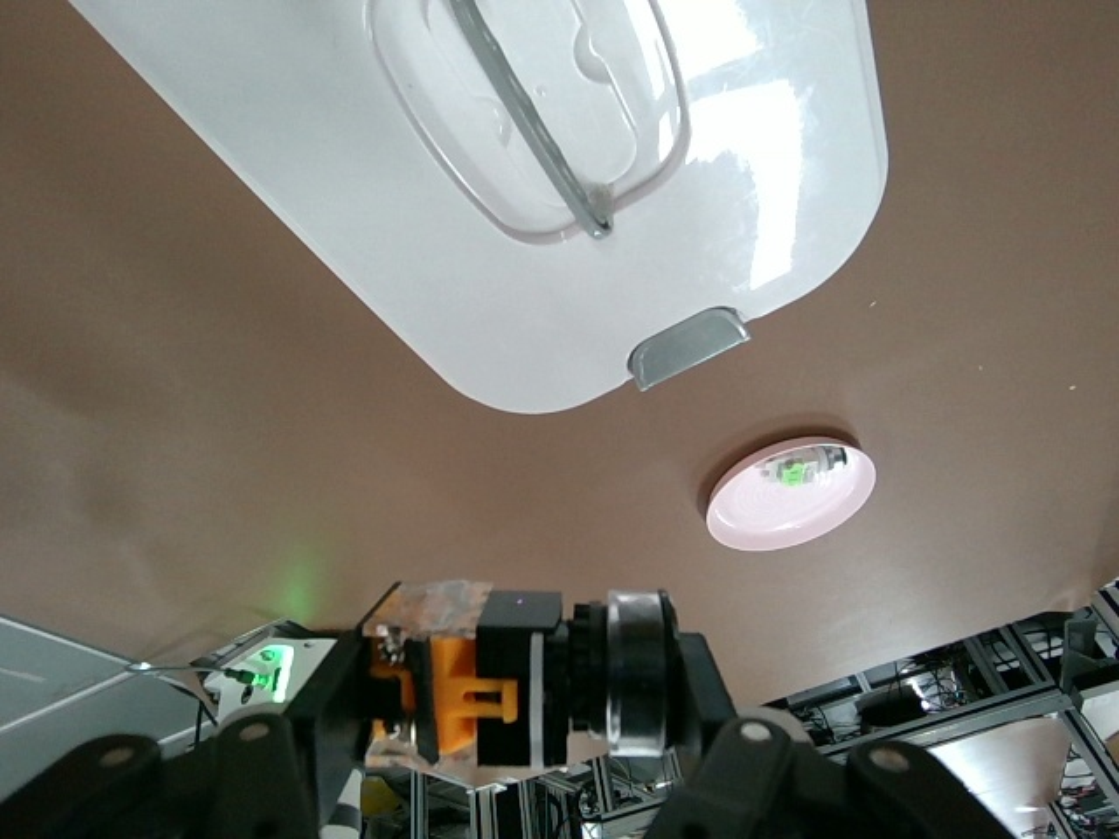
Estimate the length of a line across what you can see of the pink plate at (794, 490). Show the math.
Real size ≈ 17.8 cm
Edges: (709, 525), (870, 461)
Size in pixels = sqrt((870 - 709)^2 + (525 - 461)^2) = 173 px
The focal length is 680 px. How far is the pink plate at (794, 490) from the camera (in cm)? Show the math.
Depth = focal length * real size / size in pixels = 680 * 17.8 / 173 = 70.0 cm
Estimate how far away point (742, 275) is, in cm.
32.5
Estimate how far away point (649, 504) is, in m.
0.72
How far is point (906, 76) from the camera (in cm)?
42.3
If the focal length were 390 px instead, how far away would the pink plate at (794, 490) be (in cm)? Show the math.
Depth = focal length * real size / size in pixels = 390 * 17.8 / 173 = 40.1 cm
